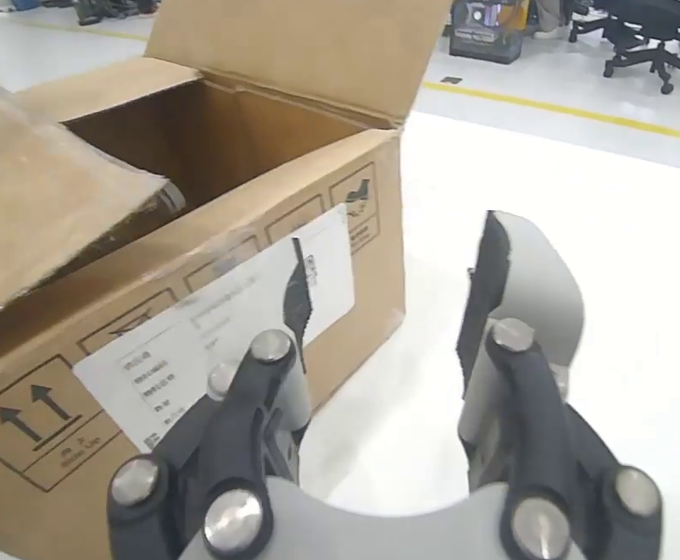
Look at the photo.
Find the distance between the spot at pixel x=398, y=307 and the camera. Round it. Answer in a sentence.
In this image, the depth of the spot at pixel x=398, y=307 is roughly 31 centimetres.
Tell me: the spot at pixel x=507, y=91 or the spot at pixel x=554, y=424, which is nearer the camera? Answer in a sentence.
Between the spot at pixel x=507, y=91 and the spot at pixel x=554, y=424, the one closer to the camera is the spot at pixel x=554, y=424.
Which is the more distant of the spot at pixel x=67, y=478 and the spot at pixel x=653, y=422? Answer in a sentence.
Depth comparison of the spot at pixel x=67, y=478 and the spot at pixel x=653, y=422: the farther is the spot at pixel x=653, y=422.
distance camera the spot at pixel x=194, y=241
Round it. Answer in a sentence.
In this image, the depth of the spot at pixel x=194, y=241 is roughly 16 centimetres.
